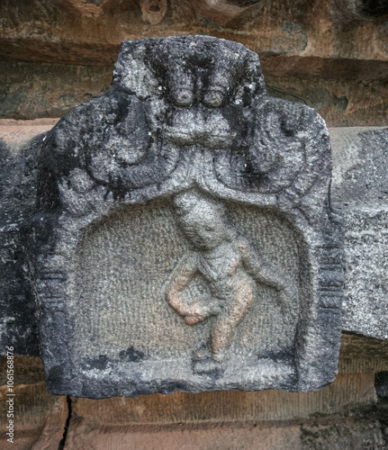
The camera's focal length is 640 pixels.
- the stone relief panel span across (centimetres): 40.3
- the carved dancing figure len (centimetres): 22.9
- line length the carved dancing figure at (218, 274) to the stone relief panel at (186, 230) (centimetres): 7.5
